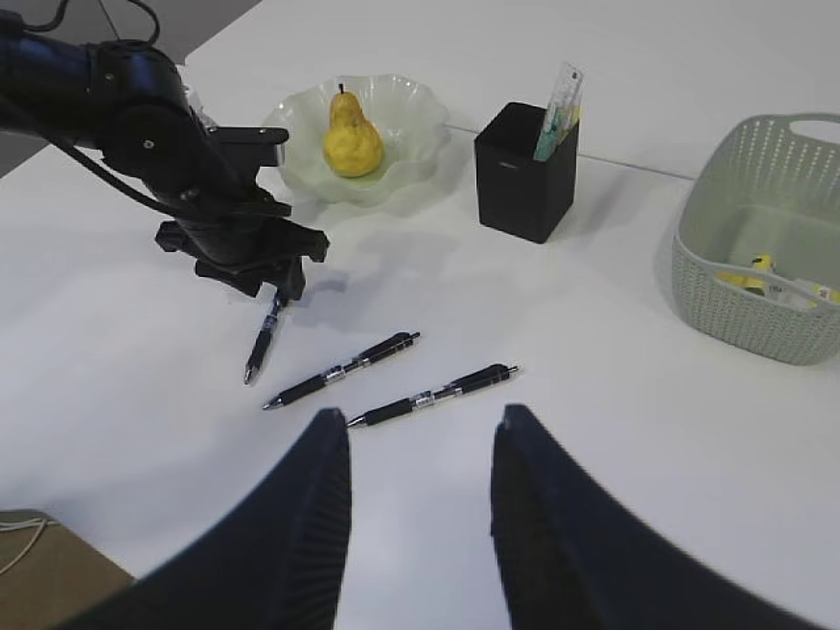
Prompt: For a robot that picked up the pear, which way would it carry it to reach the pen holder at (526,196), left or right in the frame?
A) left B) right
Response: B

Prompt: The pear doesn't move. Which way, right or left, does the basket at (765,196) need to travel in the image to reach it?
A) right B) left
Response: B

Prompt: Would the robot find the pear too wide for its fingers, which open to 3 cm?
A) No B) Yes
Response: B

